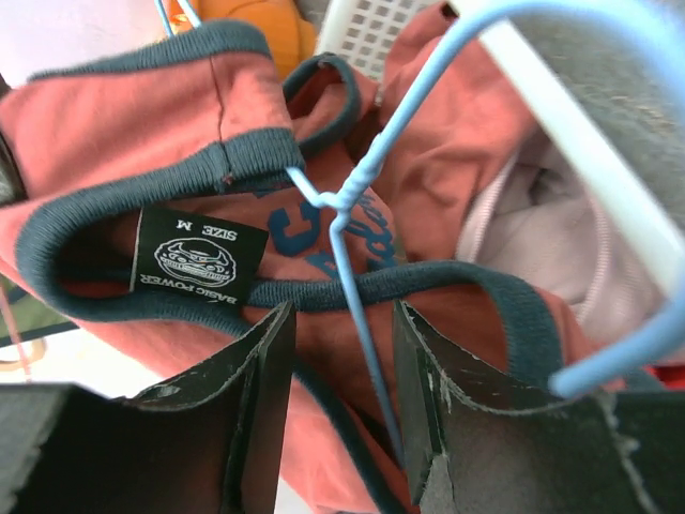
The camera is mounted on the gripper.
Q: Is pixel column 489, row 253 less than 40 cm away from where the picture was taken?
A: yes
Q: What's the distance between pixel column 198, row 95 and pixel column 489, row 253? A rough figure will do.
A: around 0.15 m
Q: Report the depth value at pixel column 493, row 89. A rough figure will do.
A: around 0.19 m
